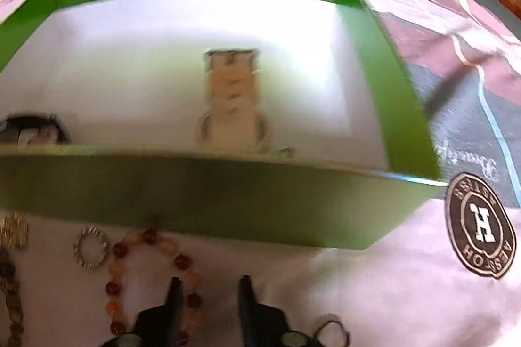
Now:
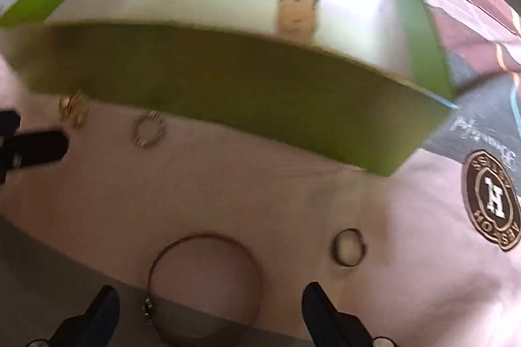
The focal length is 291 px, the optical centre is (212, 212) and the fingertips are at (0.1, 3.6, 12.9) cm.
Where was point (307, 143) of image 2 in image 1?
[271, 237]
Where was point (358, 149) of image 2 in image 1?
[330, 233]
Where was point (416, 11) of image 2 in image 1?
[370, 31]
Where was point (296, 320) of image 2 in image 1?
out of view
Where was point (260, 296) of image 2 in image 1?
out of view
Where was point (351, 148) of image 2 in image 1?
[322, 233]
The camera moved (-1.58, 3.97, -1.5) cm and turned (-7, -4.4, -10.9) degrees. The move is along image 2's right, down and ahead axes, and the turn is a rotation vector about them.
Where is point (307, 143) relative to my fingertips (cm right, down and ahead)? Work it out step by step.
In image 1: (271, 237)
Lens distortion: small
Without the rotation = (271, 237) rotated by (7, 4.4, 10.9) degrees = (292, 215)
Parallax in y = 215 − 143 = 72 px
Pixels from centre = 215 − 212 = 3 px
Depth = (focal length × move down − pixels from centre × move ahead) ÷ parallax = (291 × 3.97 − 3 × (-1.5)) ÷ 72 = (1155.27 − (-4.5)) ÷ 72 = 1159.77 ÷ 72 = 16.1 cm
Right of the camera ≈ 5.6 cm
Down from the camera ≈ -4.1 cm
Offset = (right, down, depth) − fingertips = (5.6, -4.1, 16.1) − (0.1, 3.6, 12.9) = (5.5, -7.7, 3.2) cm
Between the fingers? no
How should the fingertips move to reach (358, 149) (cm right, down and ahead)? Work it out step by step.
In image 1: (330, 233)
Lens distortion: too large to triangulate
Depth ≈ 13.8 cm
Right of the camera ≈ 7.7 cm
Down from the camera ≈ -3.4 cm
Offset = (right, down, depth) − fingertips = (7.7, -3.4, 13.8) − (0.1, 3.6, 12.9) = (7.6, -7.0, 0.9) cm
Between the fingers? no
